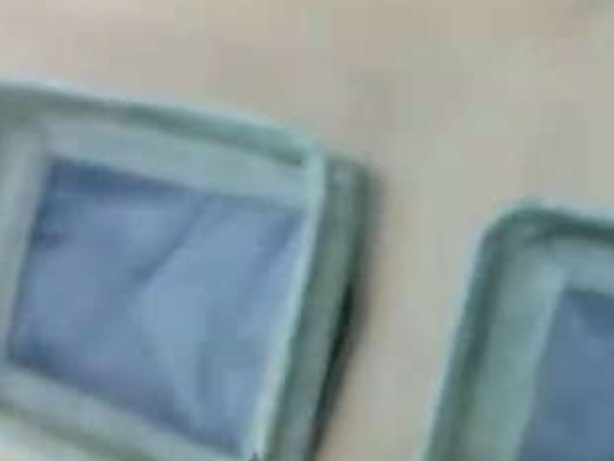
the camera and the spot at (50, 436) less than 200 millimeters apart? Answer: No.
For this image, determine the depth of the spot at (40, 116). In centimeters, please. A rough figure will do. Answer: Around 51 centimeters.
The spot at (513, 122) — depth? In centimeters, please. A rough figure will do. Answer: Around 41 centimeters.
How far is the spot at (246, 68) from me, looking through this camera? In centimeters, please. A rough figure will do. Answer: Around 48 centimeters.
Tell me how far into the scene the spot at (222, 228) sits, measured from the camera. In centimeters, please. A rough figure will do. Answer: Around 46 centimeters.
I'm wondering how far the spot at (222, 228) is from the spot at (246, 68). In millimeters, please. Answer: Around 109 millimeters.
